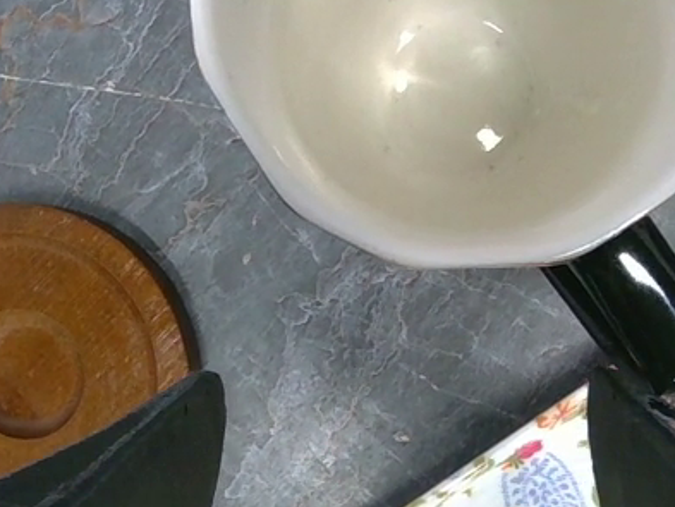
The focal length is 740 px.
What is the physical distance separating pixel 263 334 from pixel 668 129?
15.6 centimetres

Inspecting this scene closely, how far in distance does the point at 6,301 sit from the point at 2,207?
0.029m

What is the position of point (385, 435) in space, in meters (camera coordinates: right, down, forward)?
(0.016, 0.058, 0.233)

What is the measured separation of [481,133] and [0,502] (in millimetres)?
161

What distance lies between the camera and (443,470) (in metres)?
0.231

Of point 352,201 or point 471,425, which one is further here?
point 471,425

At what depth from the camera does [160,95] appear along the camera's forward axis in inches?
9.51

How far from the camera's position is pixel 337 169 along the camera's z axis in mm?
114

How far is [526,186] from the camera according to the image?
0.114m

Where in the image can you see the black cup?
(480, 54)

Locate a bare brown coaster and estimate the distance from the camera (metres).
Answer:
(16, 353), 0.245 metres

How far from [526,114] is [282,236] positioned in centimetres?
8.3

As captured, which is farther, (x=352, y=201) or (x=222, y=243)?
(x=222, y=243)

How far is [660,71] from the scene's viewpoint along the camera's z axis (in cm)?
10.9

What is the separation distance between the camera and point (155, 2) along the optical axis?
241mm

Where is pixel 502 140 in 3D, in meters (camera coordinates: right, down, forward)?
(0.047, -0.032, 0.210)

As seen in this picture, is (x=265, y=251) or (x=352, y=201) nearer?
(x=352, y=201)

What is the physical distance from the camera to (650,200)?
10.5 cm

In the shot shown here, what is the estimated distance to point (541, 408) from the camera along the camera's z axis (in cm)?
22.5
